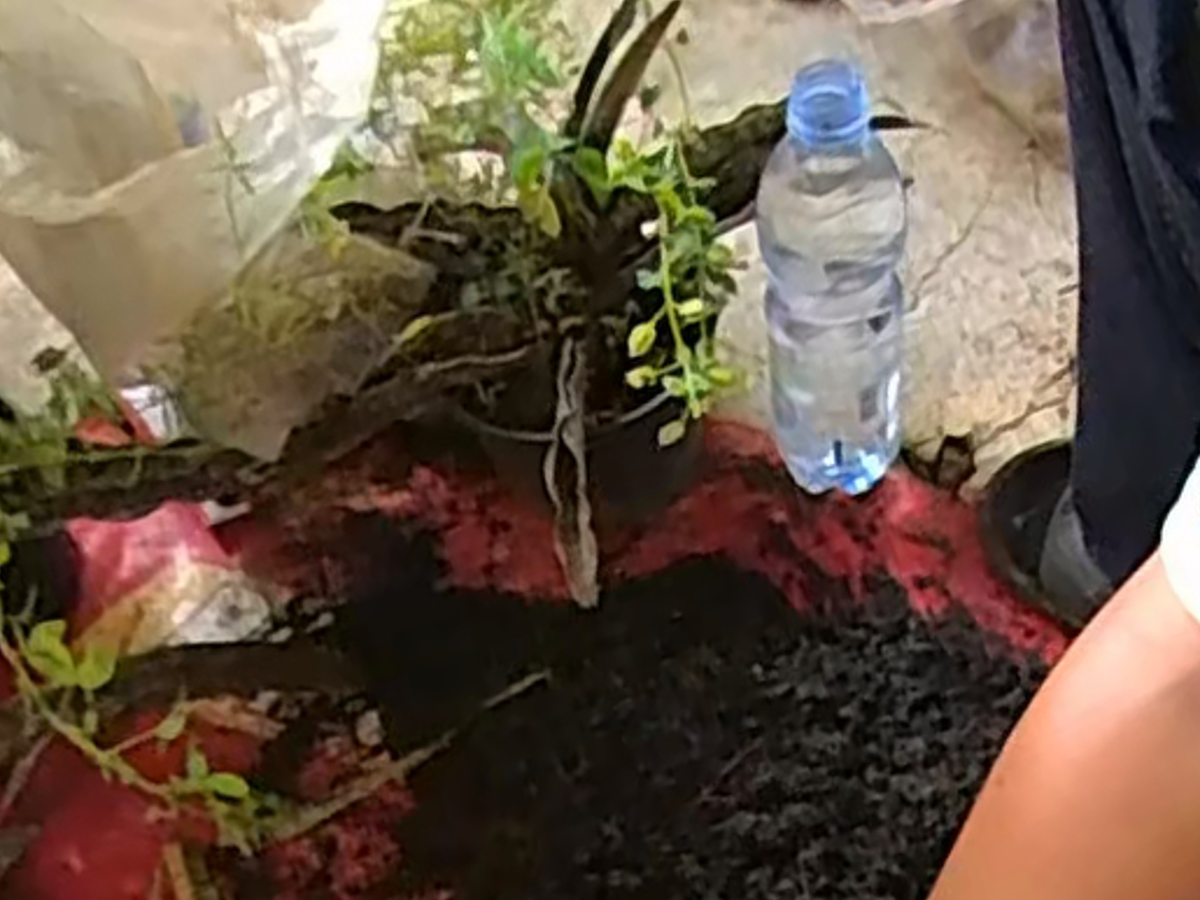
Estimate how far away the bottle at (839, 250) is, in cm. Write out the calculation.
Edge pixels: (831, 58), (831, 494)
Real size ≈ 20.5 cm
Size in the image = 494 - 58 = 436 px
Focal length ≈ 1460 px
Distance from the camera = focal length × real size / size in the image = 1460 × 20.5 / 436 = 68.6 cm
